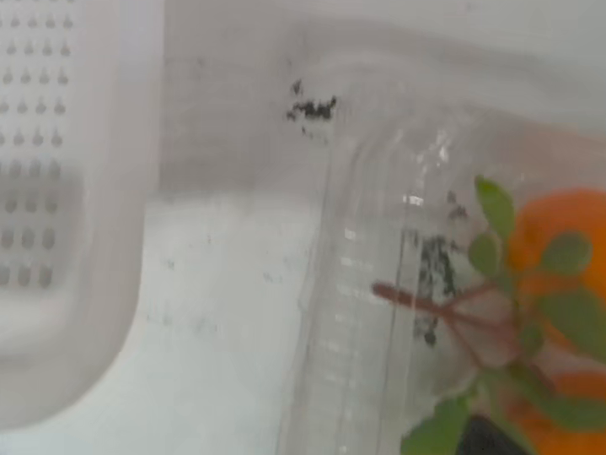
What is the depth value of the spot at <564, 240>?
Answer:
0.245 meters
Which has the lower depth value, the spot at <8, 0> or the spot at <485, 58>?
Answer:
The spot at <8, 0>
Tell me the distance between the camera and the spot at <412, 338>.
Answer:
0.280 meters
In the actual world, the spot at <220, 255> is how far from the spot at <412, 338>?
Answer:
0.090 meters
